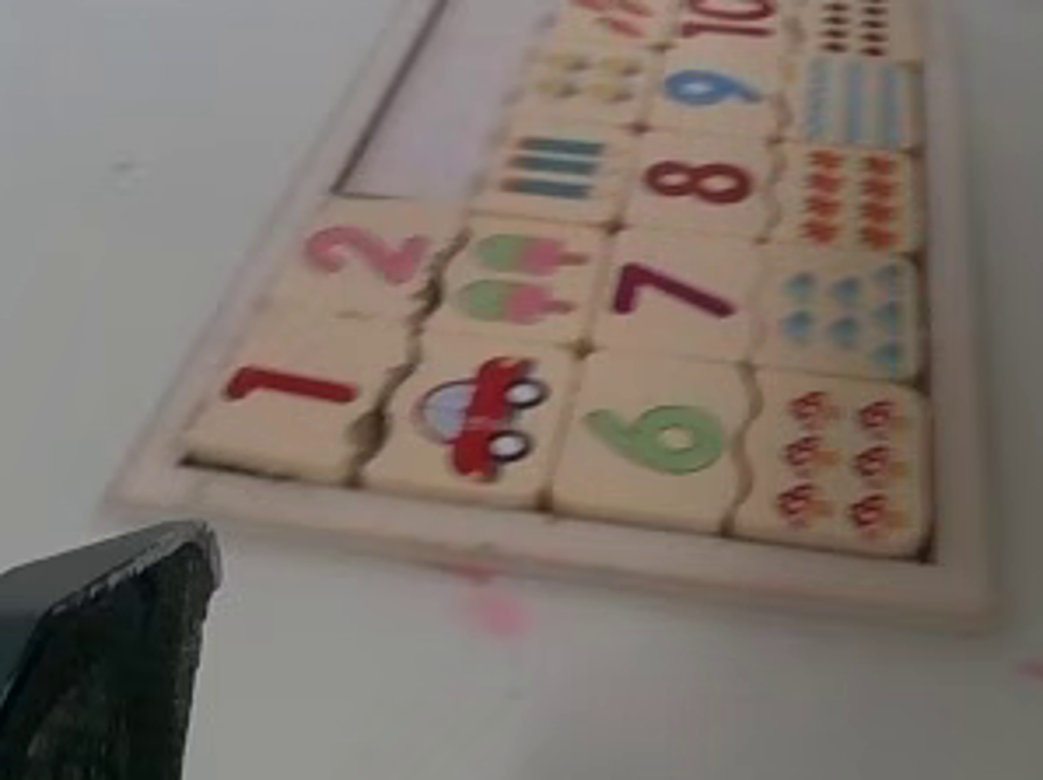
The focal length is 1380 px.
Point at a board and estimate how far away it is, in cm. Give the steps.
Location: (628, 229)
Edge pixels: (268, 229), (973, 314)
Apparent size = √((973 - 268)² + (314 - 229)²) = 710 px
True size ≈ 12.7 cm
Depth = focal length · true size / apparent size = 1380 · 12.7 / 710 = 24.7 cm
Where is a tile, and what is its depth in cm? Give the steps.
Location: (649, 456)
Edge pixels: (568, 431), (735, 450)
Apparent size = √((735 - 568)² + (450 - 431)²) = 168 px
True size ≈ 2.6 cm
Depth = focal length · true size / apparent size = 1380 · 2.6 / 168 = 21.4 cm
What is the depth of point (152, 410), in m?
0.22
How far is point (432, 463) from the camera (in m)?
0.21
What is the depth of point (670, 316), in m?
0.23
